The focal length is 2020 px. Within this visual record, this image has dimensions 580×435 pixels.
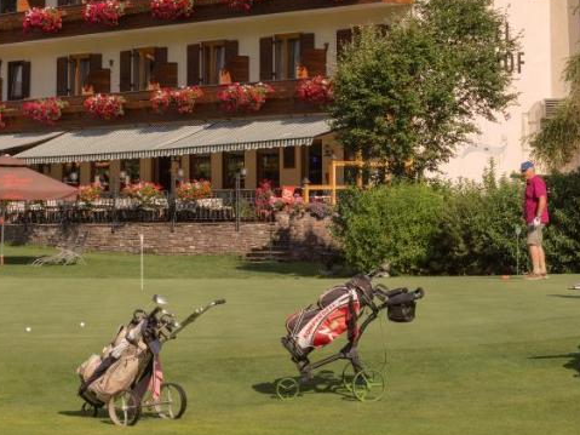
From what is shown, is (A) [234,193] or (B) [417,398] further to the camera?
(A) [234,193]

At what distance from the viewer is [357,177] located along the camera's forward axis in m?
50.8

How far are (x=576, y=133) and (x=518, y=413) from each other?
99.2 ft

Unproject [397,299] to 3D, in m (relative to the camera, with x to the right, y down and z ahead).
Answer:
(1.12, 0.86, 21.08)

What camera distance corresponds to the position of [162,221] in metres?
59.5

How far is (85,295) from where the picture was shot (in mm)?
33272

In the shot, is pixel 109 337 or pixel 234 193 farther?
pixel 234 193

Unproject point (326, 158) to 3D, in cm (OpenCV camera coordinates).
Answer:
(110, -179, 6125)

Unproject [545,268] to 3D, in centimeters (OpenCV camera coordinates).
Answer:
(468, 93, 3707)

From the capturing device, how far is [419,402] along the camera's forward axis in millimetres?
21484

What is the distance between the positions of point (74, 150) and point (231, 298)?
35103mm

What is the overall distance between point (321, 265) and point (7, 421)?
28.3 meters

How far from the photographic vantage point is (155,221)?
59.7 meters

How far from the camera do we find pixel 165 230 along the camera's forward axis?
57665mm

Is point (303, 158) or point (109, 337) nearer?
point (109, 337)

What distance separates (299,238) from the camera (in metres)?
54.2

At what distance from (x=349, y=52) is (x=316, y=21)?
41.5ft

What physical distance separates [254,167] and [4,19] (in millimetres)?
12997

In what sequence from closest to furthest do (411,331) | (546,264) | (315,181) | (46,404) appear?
(46,404) → (411,331) → (546,264) → (315,181)

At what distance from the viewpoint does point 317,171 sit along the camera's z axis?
61872 millimetres

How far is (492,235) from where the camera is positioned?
4037cm

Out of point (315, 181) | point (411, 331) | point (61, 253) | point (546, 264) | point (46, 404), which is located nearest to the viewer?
point (46, 404)

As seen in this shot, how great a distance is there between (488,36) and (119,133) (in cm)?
2008
